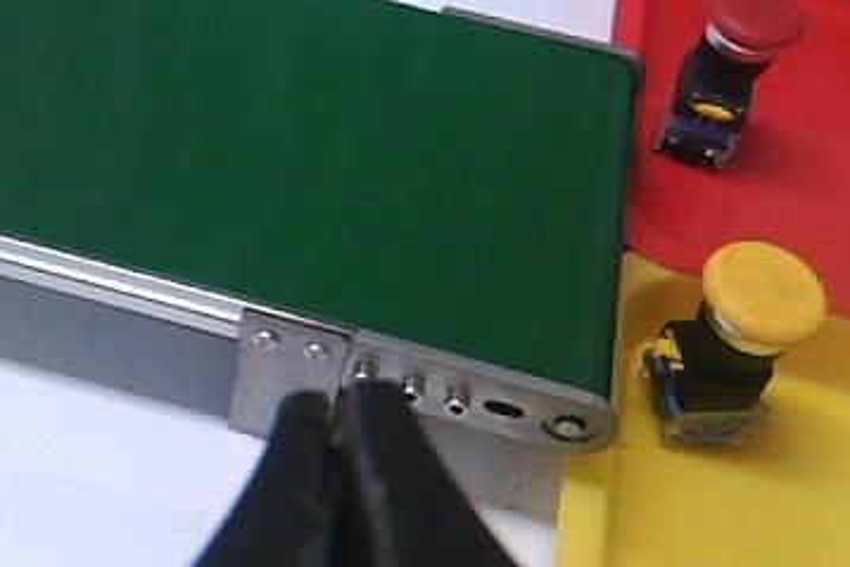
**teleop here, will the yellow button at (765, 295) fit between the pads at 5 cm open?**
Yes

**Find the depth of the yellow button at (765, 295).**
It's about 36 cm away.

